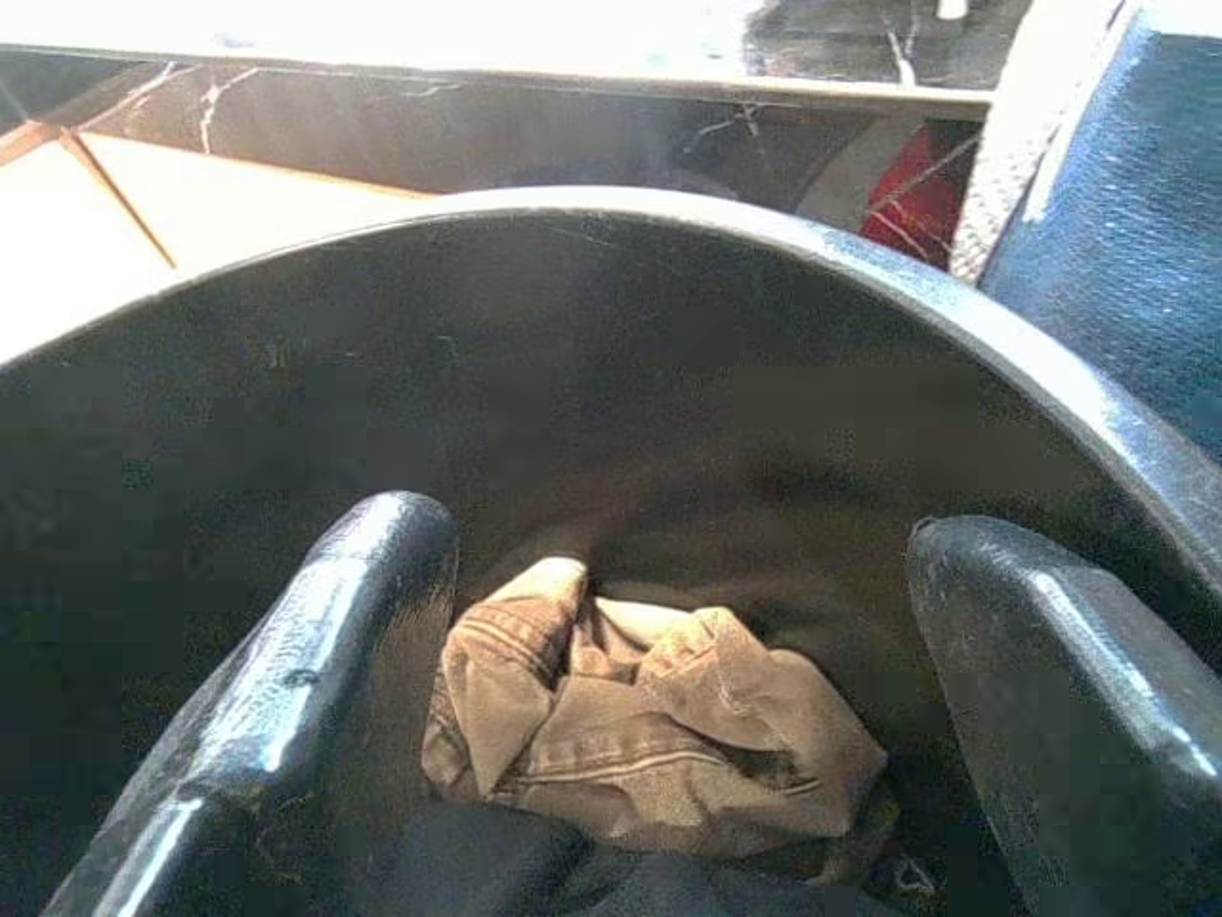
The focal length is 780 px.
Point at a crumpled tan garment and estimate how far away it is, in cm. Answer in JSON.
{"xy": [650, 726], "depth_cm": 23.0}
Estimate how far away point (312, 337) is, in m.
0.189
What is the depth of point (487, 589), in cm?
27.7
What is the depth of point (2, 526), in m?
0.188
